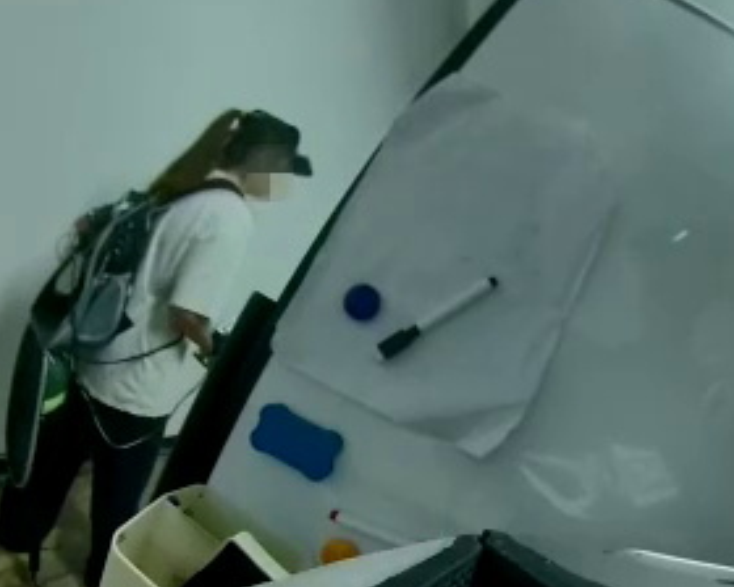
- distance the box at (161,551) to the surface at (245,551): 0.10 m
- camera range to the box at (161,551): 0.27 m
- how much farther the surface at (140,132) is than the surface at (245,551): 1.06 m
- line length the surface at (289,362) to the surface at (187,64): 1.44 m
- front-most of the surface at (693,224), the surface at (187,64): the surface at (693,224)
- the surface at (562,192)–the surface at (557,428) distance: 0.20 m
